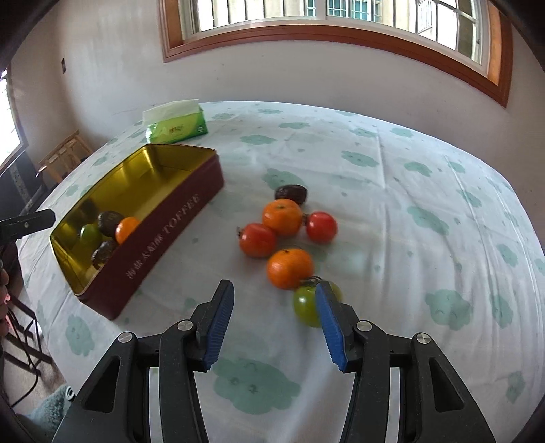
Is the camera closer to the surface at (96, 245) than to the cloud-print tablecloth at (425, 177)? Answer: yes
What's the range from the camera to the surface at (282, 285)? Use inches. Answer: 6.3 in
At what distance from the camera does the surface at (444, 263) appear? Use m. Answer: 0.180 m
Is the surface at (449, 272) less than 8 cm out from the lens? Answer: no
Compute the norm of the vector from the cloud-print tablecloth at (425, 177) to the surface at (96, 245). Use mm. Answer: 513 mm
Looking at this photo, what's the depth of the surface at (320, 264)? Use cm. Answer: 19.3 cm
